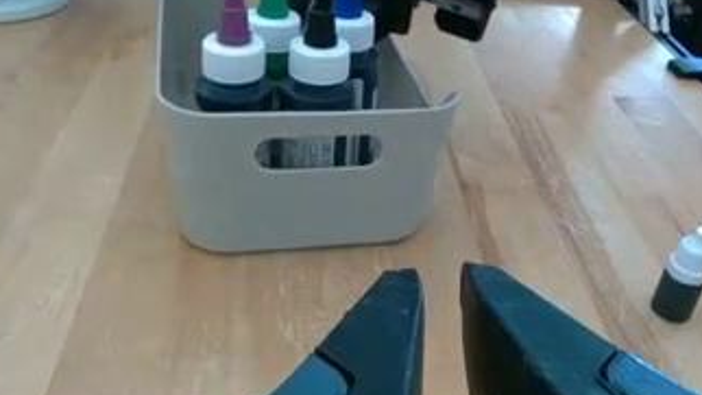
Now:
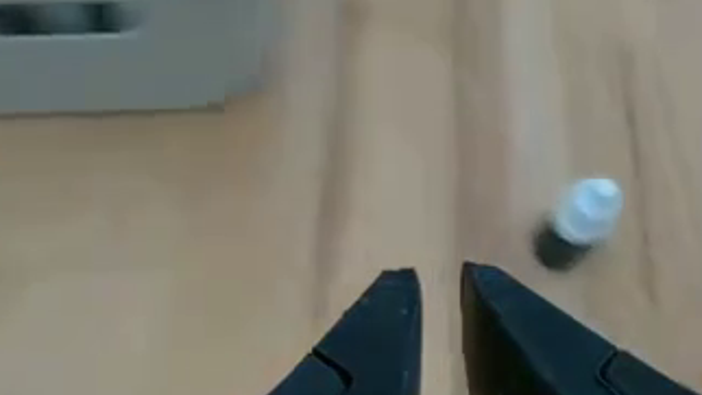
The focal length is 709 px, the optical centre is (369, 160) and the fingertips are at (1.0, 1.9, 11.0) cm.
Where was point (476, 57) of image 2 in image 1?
[565, 208]
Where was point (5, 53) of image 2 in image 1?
[284, 180]
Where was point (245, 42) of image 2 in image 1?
[429, 185]
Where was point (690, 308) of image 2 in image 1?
out of view
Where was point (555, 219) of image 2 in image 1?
[669, 264]
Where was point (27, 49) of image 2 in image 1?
[295, 180]
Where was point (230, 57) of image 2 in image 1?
[418, 193]
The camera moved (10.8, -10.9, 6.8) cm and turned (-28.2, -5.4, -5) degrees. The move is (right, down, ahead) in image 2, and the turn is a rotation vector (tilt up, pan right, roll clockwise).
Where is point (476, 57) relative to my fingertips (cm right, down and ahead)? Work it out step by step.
Same point in image 1: (565, 208)
Lens distortion: small
Without the rotation = (565, 208) rotated by (28.2, 5.4, 5) degrees = (673, -141)
Parallax in y = -141 - 57 = -198 px
Pixels from centre = -141 - 160 = -301 px
Depth = (focal length × move down - pixels from centre × move ahead) / parallax = (709 × (-10.9) - (-301) × 6.8) / (-198) = (-7728.1 - (-2046.8)) / (-198) = -5681.3 / (-198) = 28.7 cm
Right of the camera = (x - centre x) × depth / focal length = (476 - 369) × 28.7 / 709 = 4.3 cm
Down from the camera = (y - centre y) × depth / focal length = (57 - 160) × 28.7 / 709 = -4.2 cm
Offset = (right, down, depth) - fingertips = (4.3, -4.2, 28.7) - (1.0, 1.9, 11.0) = (3.3, -6.1, 17.7) cm
Would the fingertips close on that exact spot? no
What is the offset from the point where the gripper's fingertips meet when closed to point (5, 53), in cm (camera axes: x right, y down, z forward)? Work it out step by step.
Same point in image 1: (284, 180)
Lens distortion: small
Without the rotation = (284, 180) rotated by (28.2, 5.4, 5) degrees = (362, -199)
Parallax in x = 362 - 5 = 357 px
Pixels from centre = 362 - 369 = -7 px
Depth = (focal length × move right - pixels from centre × move ahead) / parallax = (709 × 10.8 - (-7) × 6.8) / 357 = (7657.2 - (-47.6)) / 357 = 7704.8 / 357 = 21.6 cm
Right of the camera = (x - centre x) × depth / focal length = (5 - 369) × 21.6 / 709 = -11.1 cm
Down from the camera = (y - centre y) × depth / focal length = (53 - 160) × 21.6 / 709 = -3.3 cm
Offset = (right, down, depth) - fingertips = (-11.1, -3.3, 21.6) - (1.0, 1.9, 11.0) = (-12.1, -5.2, 10.6) cm
Would the fingertips close on that exact spot? no
